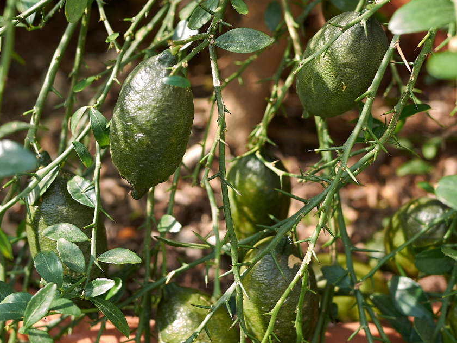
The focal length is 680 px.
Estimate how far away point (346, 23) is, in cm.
28.7
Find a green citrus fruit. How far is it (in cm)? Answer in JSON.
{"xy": [150, 125], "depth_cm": 26.9}
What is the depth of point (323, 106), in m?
0.296
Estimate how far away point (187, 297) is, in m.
0.338
